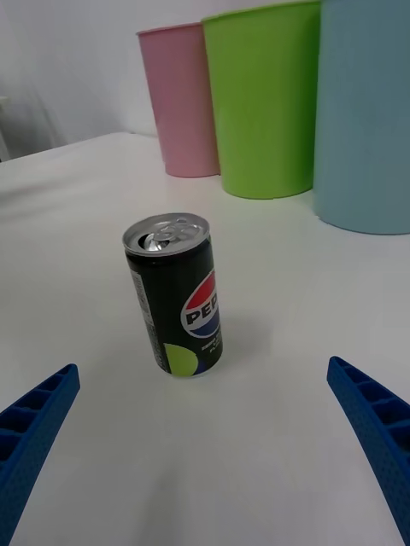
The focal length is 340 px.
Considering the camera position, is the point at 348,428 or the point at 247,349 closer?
the point at 348,428

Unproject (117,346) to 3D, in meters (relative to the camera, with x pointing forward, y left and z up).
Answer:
(0.272, 0.068, -0.058)

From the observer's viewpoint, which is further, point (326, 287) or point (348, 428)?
point (326, 287)

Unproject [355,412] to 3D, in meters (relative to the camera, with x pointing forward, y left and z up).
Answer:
(0.116, -0.054, -0.048)

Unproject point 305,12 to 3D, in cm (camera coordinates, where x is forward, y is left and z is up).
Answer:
(35.8, -11.2, 28.5)

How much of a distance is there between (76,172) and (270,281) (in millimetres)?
566

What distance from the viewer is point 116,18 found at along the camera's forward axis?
797mm

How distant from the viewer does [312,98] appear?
0.417 metres

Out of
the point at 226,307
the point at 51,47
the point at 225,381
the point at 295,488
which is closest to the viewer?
the point at 295,488

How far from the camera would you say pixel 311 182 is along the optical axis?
491 mm

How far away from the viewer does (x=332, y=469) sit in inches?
6.96

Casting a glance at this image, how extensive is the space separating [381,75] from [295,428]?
300 mm

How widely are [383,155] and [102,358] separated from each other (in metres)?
0.321

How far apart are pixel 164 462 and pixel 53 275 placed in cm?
25.8

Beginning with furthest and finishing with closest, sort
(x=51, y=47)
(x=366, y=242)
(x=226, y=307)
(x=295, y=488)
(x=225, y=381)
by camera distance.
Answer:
(x=51, y=47) → (x=366, y=242) → (x=226, y=307) → (x=225, y=381) → (x=295, y=488)

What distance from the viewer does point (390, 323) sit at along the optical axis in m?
0.259

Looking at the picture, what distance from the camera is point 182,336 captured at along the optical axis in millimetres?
215

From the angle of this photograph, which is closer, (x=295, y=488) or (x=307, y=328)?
(x=295, y=488)

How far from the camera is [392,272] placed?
31.3 centimetres

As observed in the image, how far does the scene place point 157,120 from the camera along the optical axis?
57.9 cm

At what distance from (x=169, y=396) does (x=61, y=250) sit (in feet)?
0.907

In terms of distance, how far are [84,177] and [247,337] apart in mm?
555

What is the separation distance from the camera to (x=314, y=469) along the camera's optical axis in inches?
7.02
